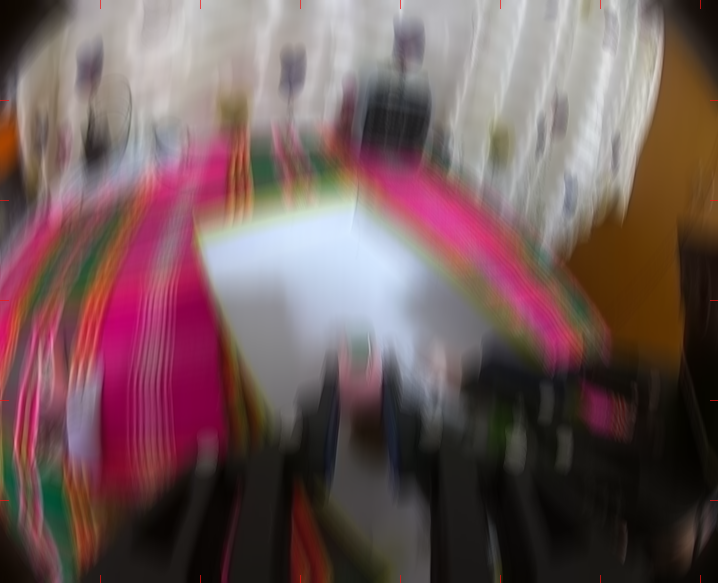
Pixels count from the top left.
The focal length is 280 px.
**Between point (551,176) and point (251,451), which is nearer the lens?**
Point (251,451)

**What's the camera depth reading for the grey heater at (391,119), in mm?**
Around 330 millimeters

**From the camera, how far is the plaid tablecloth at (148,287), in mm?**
Around 166 millimeters

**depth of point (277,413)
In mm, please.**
Around 133 millimeters

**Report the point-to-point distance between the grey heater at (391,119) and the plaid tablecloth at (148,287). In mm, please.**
Around 365 millimeters

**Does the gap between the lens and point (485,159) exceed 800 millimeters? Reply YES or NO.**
NO

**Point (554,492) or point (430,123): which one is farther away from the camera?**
Point (430,123)

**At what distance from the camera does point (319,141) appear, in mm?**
Around 408 millimeters

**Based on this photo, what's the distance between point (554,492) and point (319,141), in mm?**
Around 502 millimeters

